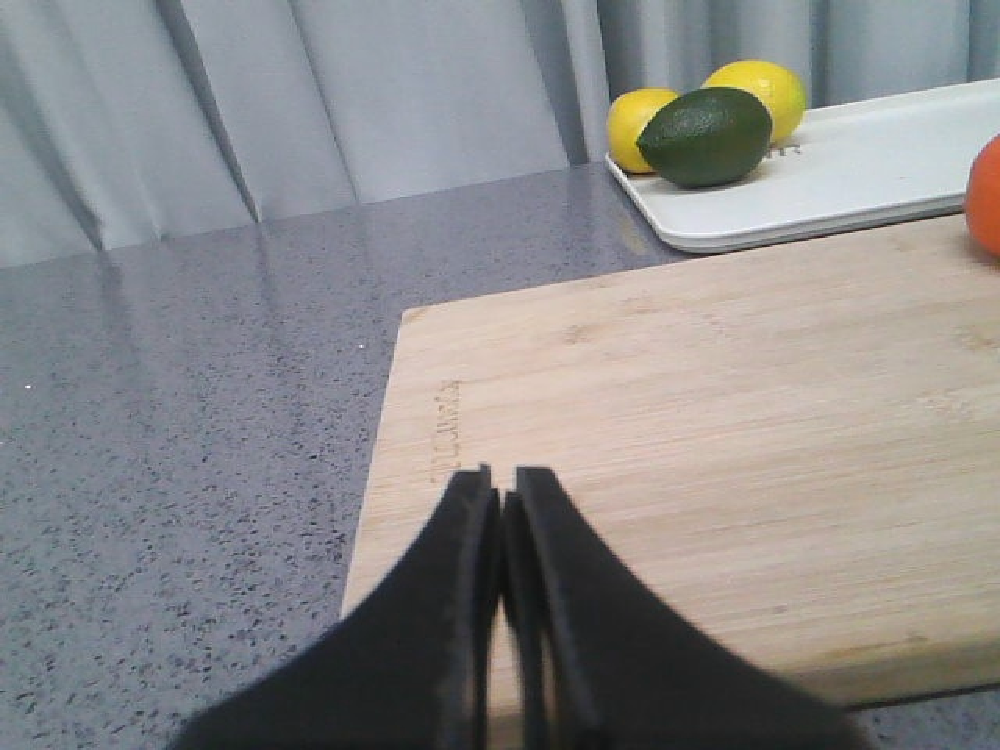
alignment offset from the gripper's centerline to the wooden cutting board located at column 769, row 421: 3.4 inches to the right, then 1.4 inches down
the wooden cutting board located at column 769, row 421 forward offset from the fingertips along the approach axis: 4.6 inches
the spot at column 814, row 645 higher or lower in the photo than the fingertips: lower
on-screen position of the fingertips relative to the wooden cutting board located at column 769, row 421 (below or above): below
